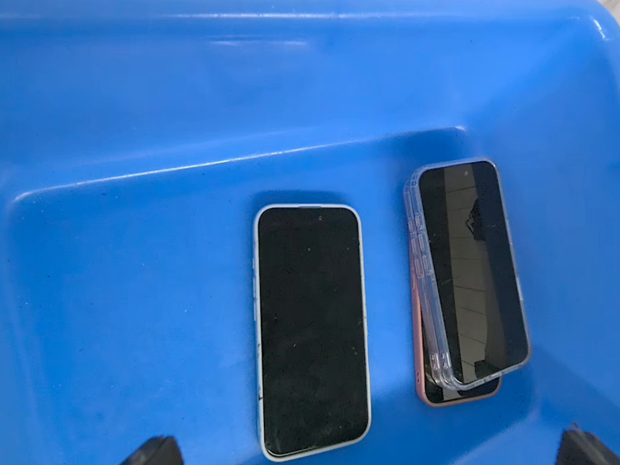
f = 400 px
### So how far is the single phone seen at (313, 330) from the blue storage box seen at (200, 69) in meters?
approx 0.166 meters

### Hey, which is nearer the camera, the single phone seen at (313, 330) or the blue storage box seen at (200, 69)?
The blue storage box is nearer.

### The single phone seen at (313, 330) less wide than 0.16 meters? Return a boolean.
True

